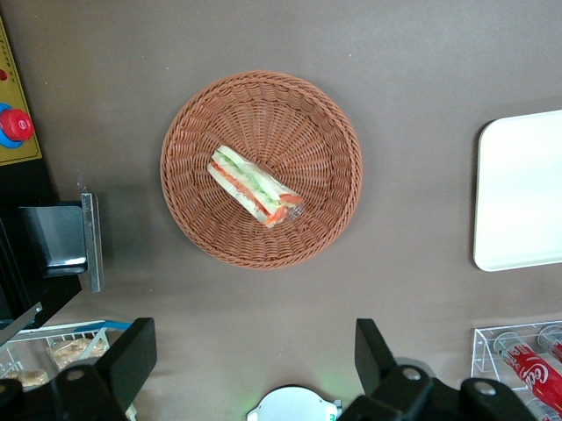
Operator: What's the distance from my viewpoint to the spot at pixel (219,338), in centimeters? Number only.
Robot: 65.8
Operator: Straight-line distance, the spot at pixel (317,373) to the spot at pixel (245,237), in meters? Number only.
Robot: 0.336
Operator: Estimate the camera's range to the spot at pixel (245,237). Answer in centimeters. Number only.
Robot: 56.8
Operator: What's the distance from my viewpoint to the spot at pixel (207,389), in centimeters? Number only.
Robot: 70.2
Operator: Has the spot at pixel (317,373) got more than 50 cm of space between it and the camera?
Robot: Yes.
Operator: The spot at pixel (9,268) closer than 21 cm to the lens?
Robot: No.
